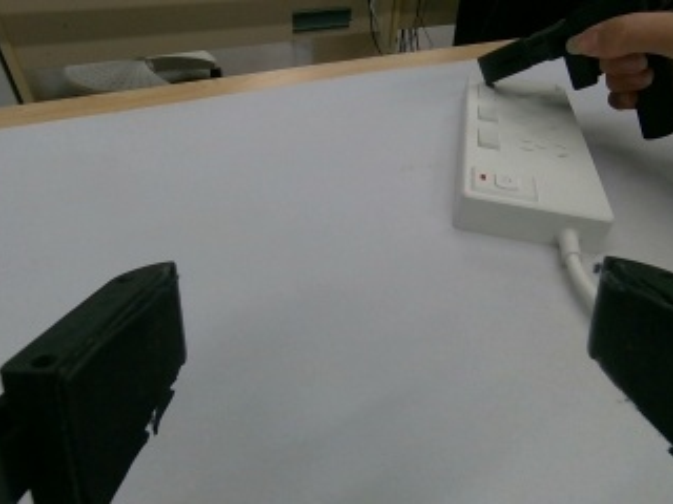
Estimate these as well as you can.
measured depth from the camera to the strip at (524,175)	283 mm
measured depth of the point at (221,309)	220 mm
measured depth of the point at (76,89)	1684 mm
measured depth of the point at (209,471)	162 mm
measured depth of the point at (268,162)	325 mm
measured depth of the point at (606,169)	347 mm
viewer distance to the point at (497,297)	236 mm
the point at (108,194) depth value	286 mm
